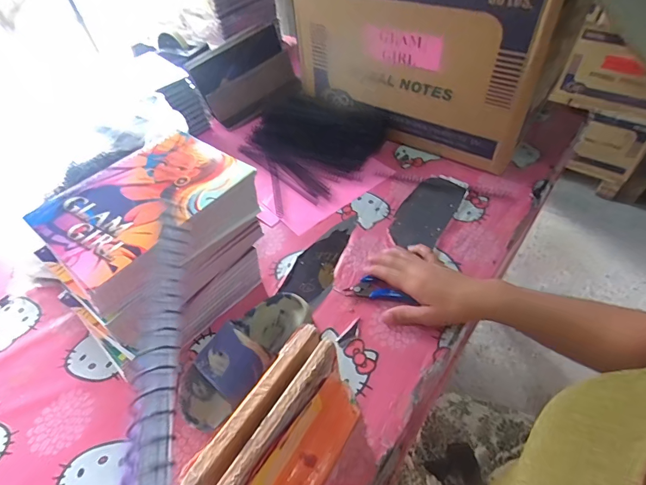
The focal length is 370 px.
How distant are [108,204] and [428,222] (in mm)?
422

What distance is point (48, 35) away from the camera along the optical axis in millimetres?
1440

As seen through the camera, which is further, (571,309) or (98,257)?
(571,309)

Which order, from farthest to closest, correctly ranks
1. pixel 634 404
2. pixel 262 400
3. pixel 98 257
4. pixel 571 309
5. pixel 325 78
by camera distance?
pixel 325 78 → pixel 571 309 → pixel 98 257 → pixel 262 400 → pixel 634 404

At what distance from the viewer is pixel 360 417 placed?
0.388 m

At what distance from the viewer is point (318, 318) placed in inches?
18.70

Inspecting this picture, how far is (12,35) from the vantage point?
4.477 ft

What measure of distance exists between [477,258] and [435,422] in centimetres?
23.8

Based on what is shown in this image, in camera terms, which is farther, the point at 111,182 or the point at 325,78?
the point at 325,78

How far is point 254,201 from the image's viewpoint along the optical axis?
43.4cm

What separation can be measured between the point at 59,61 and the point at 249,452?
5.931 ft

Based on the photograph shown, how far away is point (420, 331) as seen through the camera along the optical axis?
1.481ft

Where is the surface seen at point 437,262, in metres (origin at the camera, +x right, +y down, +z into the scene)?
(0.149, 0.025, 0.485)

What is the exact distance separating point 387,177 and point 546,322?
331 mm

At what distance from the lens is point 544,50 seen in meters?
0.576

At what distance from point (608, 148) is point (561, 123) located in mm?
1165

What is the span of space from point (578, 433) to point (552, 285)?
4.757 ft

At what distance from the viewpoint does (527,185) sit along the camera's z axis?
0.606m

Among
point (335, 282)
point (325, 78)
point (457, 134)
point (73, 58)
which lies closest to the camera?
point (335, 282)

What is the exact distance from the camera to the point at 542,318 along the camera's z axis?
405 millimetres

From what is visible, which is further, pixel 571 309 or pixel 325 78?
pixel 325 78

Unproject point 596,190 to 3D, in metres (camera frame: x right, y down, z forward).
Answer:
(1.217, -0.230, 1.656)

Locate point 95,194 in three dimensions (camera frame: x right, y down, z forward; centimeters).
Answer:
(-24.5, -5.2, 40.2)
